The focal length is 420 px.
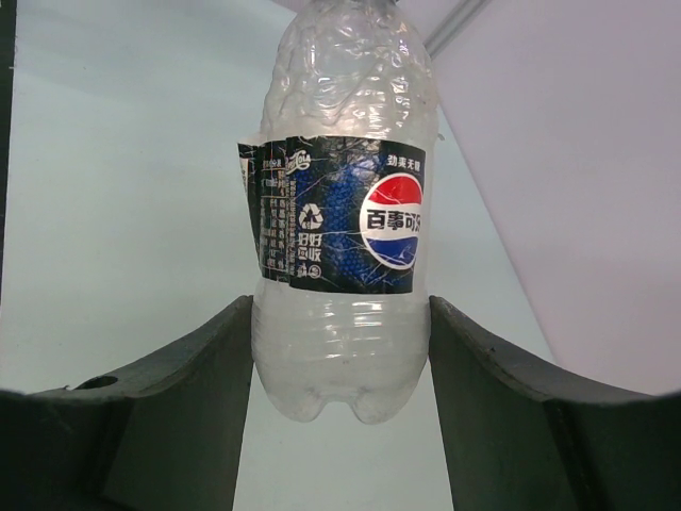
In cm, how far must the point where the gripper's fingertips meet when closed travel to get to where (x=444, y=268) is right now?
47.1

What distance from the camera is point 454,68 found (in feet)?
2.81

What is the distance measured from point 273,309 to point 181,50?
18.83 inches

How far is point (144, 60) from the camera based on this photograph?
443 mm

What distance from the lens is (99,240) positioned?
330 millimetres

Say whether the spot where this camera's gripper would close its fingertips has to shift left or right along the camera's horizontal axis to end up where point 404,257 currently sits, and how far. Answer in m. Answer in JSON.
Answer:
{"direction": "right", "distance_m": 0.018}

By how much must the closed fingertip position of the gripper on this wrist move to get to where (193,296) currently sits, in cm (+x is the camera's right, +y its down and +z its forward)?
(-12.9, 1.6, 20.5)

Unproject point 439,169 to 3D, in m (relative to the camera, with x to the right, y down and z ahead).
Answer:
(0.167, -0.155, 0.732)

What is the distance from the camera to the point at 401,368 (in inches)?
4.89

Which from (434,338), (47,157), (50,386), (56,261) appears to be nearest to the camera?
(434,338)

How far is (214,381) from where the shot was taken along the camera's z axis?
0.10 metres

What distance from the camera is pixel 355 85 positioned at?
115 mm

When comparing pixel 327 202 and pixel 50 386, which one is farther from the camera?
pixel 50 386

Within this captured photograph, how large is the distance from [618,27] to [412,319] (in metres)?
0.73

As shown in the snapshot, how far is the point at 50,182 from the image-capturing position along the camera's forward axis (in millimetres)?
328

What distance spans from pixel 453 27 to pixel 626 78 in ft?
1.18

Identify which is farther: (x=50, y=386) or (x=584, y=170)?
(x=584, y=170)

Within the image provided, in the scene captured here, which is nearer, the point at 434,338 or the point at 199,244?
the point at 434,338

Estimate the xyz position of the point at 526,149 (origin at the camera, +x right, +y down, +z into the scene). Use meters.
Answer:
(0.319, -0.191, 0.729)

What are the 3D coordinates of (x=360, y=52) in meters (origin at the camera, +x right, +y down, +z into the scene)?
(0.004, -0.058, 0.117)

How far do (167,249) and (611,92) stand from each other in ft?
2.19

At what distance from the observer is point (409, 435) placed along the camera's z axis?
0.42 m

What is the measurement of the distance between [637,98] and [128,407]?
2.461 feet

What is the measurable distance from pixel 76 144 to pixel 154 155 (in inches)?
2.55

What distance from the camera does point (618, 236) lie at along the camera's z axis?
611mm

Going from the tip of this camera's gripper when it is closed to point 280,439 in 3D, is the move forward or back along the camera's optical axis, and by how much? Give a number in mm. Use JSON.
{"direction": "forward", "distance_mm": 192}

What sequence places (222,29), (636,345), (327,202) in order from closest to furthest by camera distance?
(327,202) < (222,29) < (636,345)
